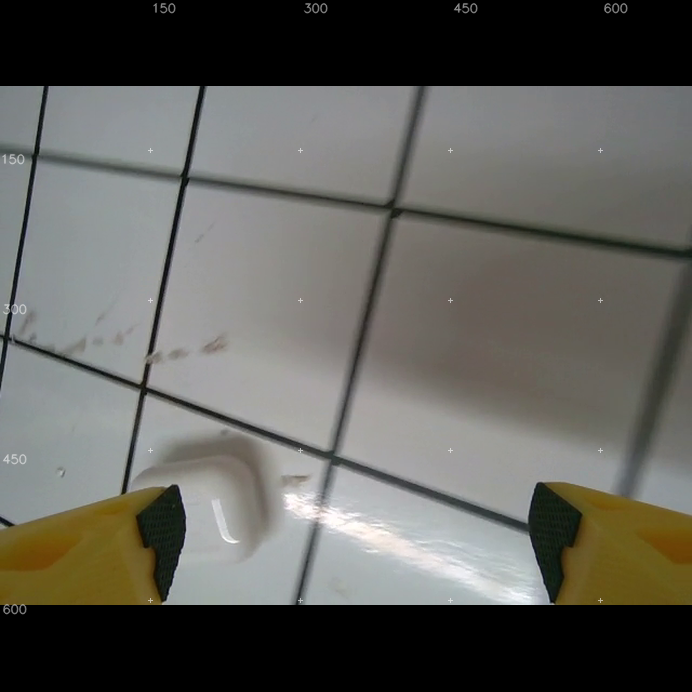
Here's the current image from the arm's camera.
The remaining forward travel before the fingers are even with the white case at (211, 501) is 7 cm.
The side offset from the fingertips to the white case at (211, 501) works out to 6 cm to the left.
